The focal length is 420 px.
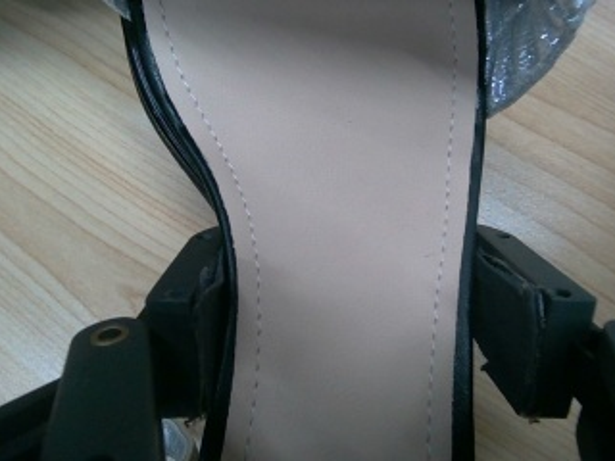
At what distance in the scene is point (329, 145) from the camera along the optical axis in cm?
7.9

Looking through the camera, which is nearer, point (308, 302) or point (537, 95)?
point (308, 302)

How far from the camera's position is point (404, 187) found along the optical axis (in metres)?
0.08

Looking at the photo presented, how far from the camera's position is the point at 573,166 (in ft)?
0.44

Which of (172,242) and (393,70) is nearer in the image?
(393,70)

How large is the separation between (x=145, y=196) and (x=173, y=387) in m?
0.10

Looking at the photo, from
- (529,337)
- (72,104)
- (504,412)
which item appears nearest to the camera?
(529,337)

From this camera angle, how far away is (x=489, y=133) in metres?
0.14

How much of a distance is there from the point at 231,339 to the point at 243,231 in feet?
0.06

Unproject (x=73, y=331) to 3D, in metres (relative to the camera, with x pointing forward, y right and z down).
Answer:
(0.141, -0.079, 0.034)

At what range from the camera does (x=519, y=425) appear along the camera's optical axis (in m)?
0.12

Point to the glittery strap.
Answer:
[533, 39]

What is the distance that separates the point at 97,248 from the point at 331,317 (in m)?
0.10

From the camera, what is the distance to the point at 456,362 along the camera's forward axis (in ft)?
0.24

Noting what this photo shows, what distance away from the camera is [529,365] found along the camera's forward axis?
6.8cm

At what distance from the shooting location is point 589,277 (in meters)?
0.13

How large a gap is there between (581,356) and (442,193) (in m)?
0.04

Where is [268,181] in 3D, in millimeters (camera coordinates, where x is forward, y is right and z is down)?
(77, -7, -9)
